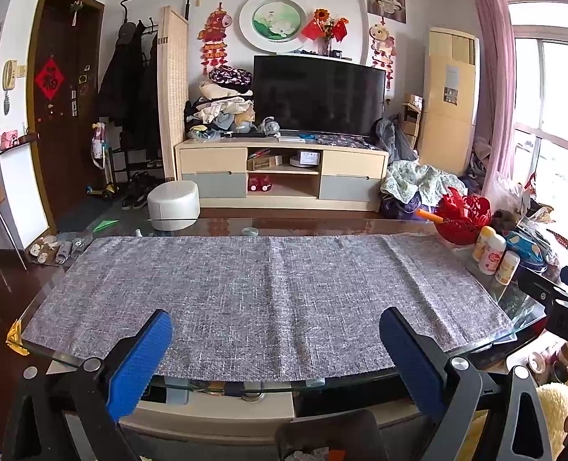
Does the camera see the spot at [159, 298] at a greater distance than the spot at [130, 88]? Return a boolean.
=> false
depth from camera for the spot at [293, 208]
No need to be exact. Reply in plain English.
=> The spot at [293, 208] sits about 183cm away.
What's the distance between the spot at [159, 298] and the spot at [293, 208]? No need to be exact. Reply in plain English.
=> About 147cm apart.
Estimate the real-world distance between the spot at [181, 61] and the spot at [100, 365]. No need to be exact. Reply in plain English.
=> It's about 206cm.
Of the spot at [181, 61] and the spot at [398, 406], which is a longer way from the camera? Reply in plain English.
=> The spot at [181, 61] lies farther out.
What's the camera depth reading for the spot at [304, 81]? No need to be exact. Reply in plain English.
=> 177cm or so.
